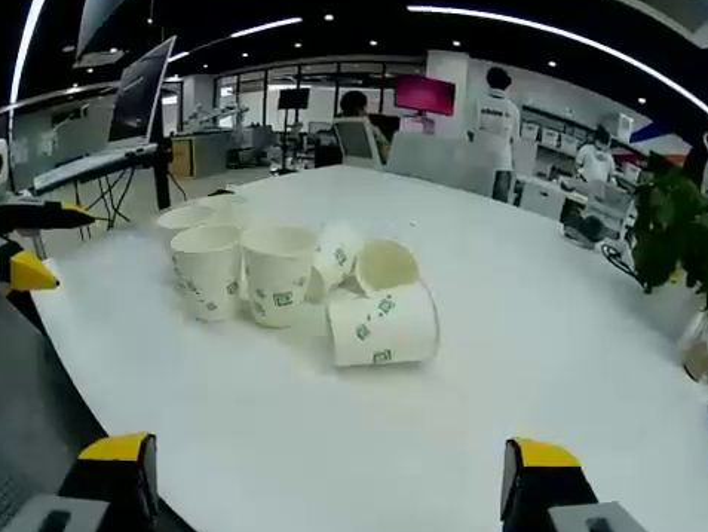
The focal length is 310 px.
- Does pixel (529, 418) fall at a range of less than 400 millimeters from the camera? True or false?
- True.
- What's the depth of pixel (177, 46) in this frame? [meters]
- I'd say 3.619 meters.
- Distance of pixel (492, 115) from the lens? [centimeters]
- Pixel (492, 115) sits about 198.1 centimeters away.
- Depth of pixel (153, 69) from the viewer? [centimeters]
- Roughly 46.2 centimeters from the viewpoint.
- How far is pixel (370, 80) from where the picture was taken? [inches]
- About 184.0 inches.
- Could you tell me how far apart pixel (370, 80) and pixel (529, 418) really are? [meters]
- It's about 5.542 meters.
